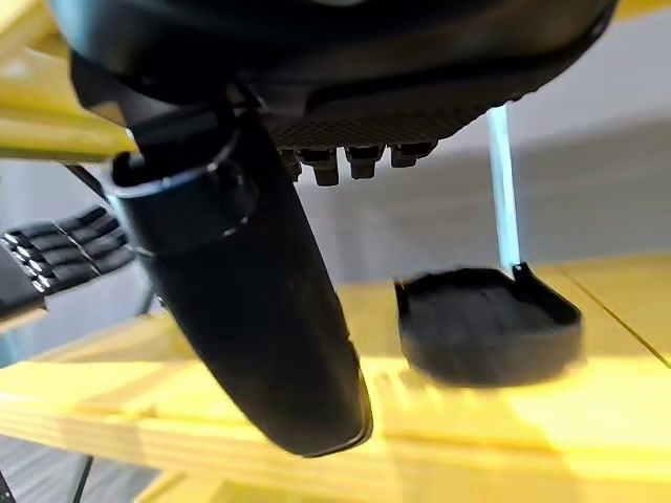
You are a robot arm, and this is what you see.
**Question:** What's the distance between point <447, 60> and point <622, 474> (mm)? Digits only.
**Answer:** 176

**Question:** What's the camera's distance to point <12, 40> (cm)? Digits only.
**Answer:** 14.3

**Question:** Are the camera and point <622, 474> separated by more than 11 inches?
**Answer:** No

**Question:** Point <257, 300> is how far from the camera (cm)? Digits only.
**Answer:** 5.9

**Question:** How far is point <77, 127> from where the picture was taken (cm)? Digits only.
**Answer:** 25.1

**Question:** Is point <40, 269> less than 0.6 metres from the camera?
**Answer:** Yes

